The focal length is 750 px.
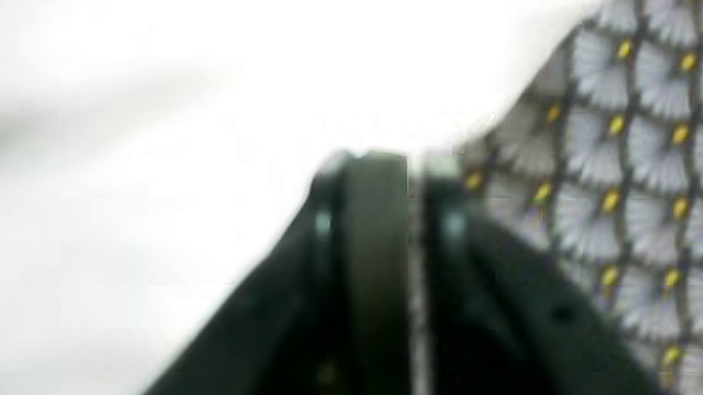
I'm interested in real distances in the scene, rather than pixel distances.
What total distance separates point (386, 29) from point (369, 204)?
0.15m

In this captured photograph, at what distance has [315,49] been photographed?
230 millimetres

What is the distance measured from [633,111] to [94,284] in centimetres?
18.7

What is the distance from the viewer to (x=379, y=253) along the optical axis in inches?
3.71

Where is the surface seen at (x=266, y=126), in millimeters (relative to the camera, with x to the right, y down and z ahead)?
(-24, -20, 224)

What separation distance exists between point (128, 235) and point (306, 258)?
0.410ft

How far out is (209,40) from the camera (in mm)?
221

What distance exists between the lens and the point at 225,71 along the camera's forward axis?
222 mm

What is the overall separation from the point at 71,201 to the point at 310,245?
0.13 meters

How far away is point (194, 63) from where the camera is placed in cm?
21.9

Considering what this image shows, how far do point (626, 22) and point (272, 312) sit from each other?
22.0cm

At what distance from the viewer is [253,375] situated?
0.07 m

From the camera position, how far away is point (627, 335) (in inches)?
10.04

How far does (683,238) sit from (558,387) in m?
0.22

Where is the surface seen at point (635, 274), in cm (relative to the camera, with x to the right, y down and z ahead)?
(10.2, 2.8, 25.8)

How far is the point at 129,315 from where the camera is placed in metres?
0.20

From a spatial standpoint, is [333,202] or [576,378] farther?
[333,202]

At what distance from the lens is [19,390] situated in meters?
0.20

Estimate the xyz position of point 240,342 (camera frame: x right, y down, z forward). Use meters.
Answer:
(-0.012, 0.016, 0.080)
